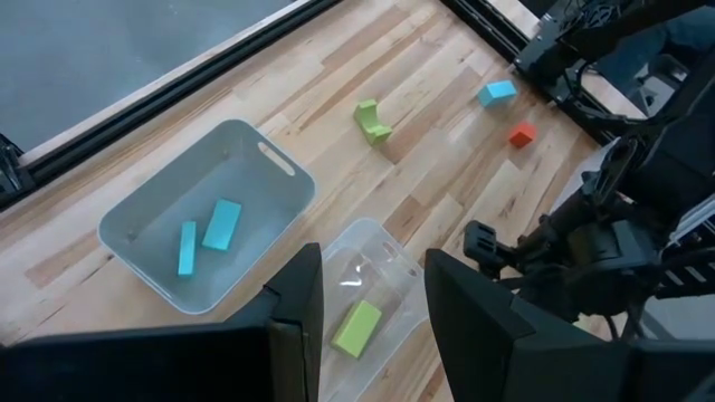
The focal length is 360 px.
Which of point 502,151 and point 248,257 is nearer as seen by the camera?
point 248,257

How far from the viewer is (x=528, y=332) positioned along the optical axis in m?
0.061

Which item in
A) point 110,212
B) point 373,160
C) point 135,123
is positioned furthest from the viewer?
point 373,160

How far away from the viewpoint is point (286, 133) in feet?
1.723

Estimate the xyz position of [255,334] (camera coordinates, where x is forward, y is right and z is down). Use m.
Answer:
(0.037, -0.011, 0.013)

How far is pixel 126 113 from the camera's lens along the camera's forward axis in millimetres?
449

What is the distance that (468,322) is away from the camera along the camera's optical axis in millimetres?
74

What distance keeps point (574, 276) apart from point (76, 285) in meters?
0.505

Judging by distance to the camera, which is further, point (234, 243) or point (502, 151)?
point (502, 151)

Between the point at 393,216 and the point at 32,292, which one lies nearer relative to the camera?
the point at 32,292

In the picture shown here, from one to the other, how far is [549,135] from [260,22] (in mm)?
558

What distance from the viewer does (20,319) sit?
14.24 inches

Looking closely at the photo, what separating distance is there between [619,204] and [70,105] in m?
1.628

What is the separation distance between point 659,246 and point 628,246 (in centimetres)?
4.8

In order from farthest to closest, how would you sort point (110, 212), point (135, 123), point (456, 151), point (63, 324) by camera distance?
point (456, 151)
point (135, 123)
point (63, 324)
point (110, 212)

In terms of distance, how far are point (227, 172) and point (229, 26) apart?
4.631 feet

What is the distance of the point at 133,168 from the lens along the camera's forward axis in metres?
0.445

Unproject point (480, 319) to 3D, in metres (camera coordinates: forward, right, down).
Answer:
(0.069, 0.023, 0.022)

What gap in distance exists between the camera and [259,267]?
1.475 feet

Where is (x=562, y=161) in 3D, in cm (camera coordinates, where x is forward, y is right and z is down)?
(67.9, 38.3, -8.1)

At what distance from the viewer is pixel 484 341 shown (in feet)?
0.223

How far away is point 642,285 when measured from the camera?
309 millimetres

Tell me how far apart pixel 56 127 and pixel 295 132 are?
1.202 m
